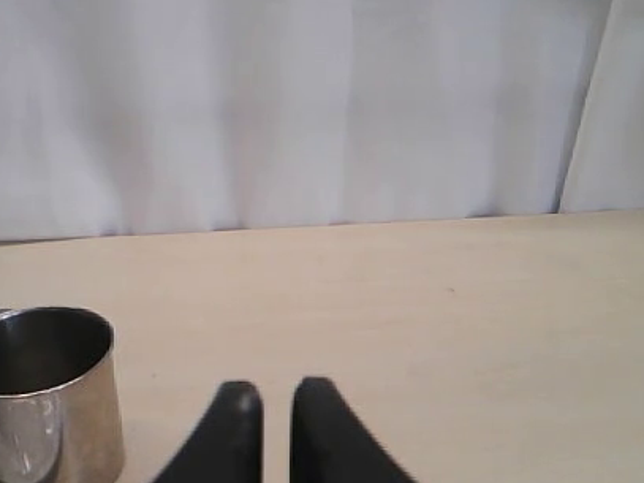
[request] Which is more close to camera, the spot at pixel 333,372 or the spot at pixel 470,21?
Options: the spot at pixel 333,372 | the spot at pixel 470,21
[reply] the spot at pixel 333,372
[request] how far apart the spot at pixel 464,353 and the spot at pixel 73,217
Options: 21.2 centimetres | 37.1 centimetres | 12.1 centimetres
[reply] 37.1 centimetres
[request] How much farther than the spot at pixel 464,353 is the spot at pixel 223,149 from the camera?
Options: 29.1 centimetres | 14.6 centimetres
[reply] 14.6 centimetres
[request] Where along the depth axis is the spot at pixel 228,249, counting from the camera?
Options: 25.5 centimetres | 41.8 centimetres | 68.6 centimetres
[reply] 68.6 centimetres
[request] How far are the spot at pixel 223,149 and the spot at pixel 228,249 from each other?
Options: 4.4 centimetres | 2.2 centimetres | 8.9 centimetres | 18.0 centimetres
[reply] 8.9 centimetres
[request] Determine whether the spot at pixel 73,217 is located at a distance greater than 100 centimetres from the camera.
Options: Yes | No
[reply] No
[request] How far off is the spot at pixel 434,239 from the spot at pixel 333,372?
Options: 7.9 centimetres | 40.7 centimetres | 13.7 centimetres | 23.6 centimetres
[reply] 23.6 centimetres
